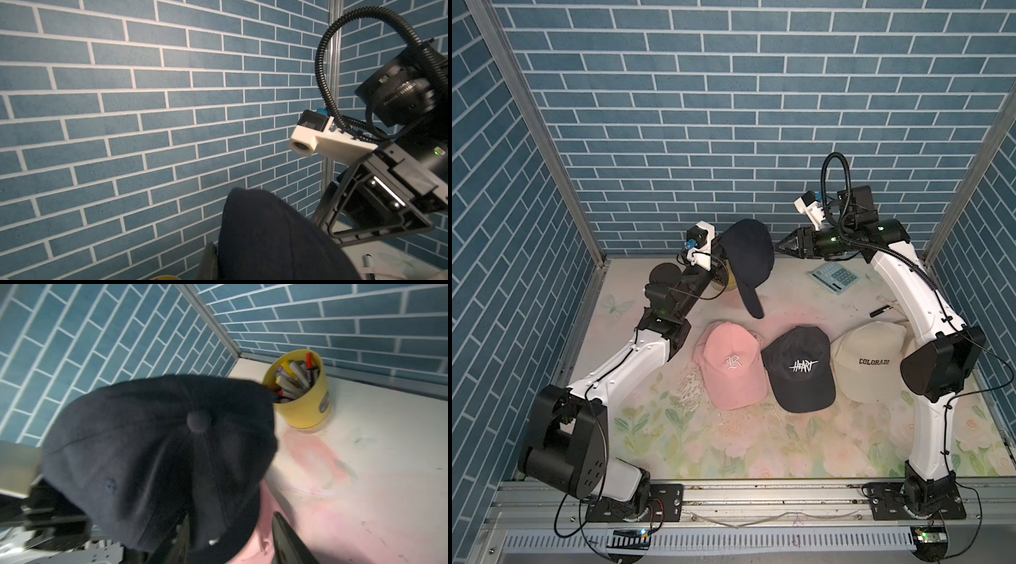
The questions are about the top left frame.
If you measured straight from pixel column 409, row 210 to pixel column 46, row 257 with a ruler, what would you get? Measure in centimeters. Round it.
54cm
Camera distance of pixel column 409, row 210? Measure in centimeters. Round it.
13cm
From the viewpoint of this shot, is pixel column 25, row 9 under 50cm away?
yep
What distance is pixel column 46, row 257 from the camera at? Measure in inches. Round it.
13in
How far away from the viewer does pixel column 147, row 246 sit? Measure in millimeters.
425mm
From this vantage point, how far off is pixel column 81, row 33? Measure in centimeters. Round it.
32cm
